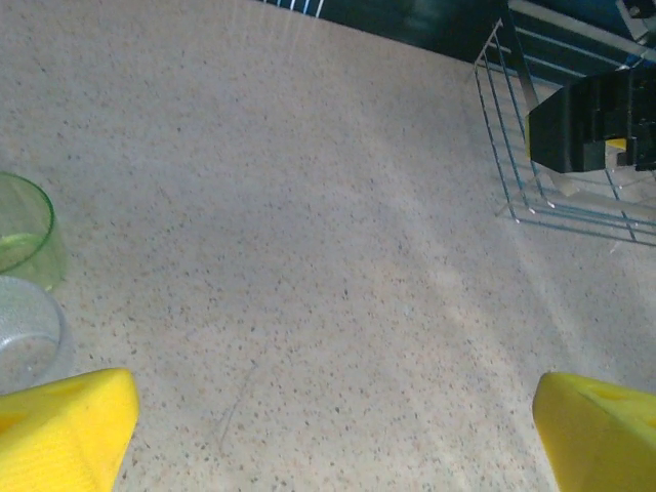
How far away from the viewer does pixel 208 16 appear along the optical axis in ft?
1.598

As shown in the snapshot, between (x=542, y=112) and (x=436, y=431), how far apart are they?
275 mm

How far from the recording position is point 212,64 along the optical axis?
1.492ft

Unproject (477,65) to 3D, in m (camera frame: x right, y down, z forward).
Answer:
(0.237, -0.287, 0.630)

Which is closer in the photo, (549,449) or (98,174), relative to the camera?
(549,449)

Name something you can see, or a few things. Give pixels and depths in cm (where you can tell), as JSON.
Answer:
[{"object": "pale green cup", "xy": [23, 241], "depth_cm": 30.8}, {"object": "clear cup", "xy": [27, 338]}]

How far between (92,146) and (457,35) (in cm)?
51.5

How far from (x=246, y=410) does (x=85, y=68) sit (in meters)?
0.367

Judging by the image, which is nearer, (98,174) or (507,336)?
(98,174)

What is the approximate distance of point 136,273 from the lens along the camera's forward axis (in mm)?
326

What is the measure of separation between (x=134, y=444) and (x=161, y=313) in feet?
0.311

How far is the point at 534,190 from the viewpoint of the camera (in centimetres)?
53.8

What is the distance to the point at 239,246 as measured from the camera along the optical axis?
0.366 metres

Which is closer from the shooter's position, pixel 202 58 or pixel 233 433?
pixel 233 433

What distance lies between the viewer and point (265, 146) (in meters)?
0.426

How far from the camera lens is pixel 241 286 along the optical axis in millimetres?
350

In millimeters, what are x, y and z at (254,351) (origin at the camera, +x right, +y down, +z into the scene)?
(-60, 87, 329)

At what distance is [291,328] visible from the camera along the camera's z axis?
13.67 inches
